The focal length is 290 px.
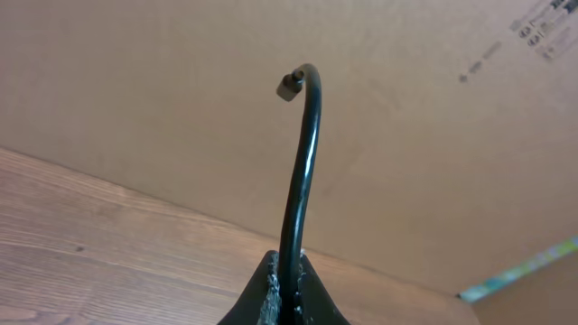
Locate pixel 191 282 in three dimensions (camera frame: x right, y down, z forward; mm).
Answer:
(-181, 217, 533)

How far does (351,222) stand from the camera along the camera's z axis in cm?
71.0

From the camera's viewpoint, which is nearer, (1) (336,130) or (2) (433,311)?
(1) (336,130)

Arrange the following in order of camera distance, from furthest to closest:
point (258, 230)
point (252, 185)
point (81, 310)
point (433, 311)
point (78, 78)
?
1. point (433, 311)
2. point (258, 230)
3. point (252, 185)
4. point (78, 78)
5. point (81, 310)

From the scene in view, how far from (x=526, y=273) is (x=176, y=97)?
1093 mm

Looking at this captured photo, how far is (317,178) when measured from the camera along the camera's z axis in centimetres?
61.8

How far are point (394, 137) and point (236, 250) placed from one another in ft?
1.322

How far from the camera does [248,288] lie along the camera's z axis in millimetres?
68

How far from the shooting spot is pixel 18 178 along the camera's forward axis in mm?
499

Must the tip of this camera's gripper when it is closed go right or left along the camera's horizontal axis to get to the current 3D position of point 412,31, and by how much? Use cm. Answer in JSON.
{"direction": "right", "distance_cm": 18.7}

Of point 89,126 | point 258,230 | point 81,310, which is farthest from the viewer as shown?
point 258,230

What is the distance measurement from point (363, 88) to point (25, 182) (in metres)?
0.600

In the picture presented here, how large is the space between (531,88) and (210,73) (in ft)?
1.825

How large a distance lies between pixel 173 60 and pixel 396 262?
75.3cm

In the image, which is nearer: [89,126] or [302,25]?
[302,25]

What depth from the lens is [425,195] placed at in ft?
2.196

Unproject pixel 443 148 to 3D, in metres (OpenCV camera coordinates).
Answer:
(0.310, -0.029, 0.588)

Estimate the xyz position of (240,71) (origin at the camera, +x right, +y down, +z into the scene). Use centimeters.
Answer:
(-7.9, -14.6, 46.8)

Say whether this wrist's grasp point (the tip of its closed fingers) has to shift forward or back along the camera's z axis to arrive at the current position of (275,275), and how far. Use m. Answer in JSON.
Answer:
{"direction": "back", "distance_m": 0.020}

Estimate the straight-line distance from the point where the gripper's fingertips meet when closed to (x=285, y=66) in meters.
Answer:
0.417

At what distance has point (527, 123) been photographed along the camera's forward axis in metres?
0.560

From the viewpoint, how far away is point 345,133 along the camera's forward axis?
55.2 centimetres

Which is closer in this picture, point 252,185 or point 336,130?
point 336,130

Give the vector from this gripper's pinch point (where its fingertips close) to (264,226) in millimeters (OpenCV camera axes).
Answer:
(-61, 117, 605)

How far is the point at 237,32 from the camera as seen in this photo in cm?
43.2

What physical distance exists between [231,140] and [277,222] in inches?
9.75

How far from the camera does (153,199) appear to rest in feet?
2.013
